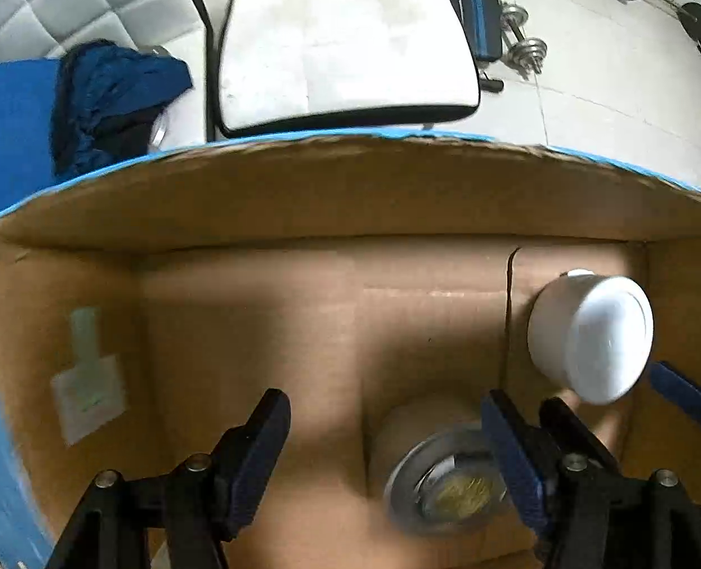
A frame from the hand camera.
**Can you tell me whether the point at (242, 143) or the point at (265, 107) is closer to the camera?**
point at (242, 143)

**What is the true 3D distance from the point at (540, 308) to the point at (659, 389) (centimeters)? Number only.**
9.2

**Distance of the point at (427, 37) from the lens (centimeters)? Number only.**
46.2

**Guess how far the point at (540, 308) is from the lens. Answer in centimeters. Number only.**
16.2

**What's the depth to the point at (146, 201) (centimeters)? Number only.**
7.7

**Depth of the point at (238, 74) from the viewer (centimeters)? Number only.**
45.7

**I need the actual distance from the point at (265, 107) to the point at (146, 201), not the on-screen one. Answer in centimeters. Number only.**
47.1

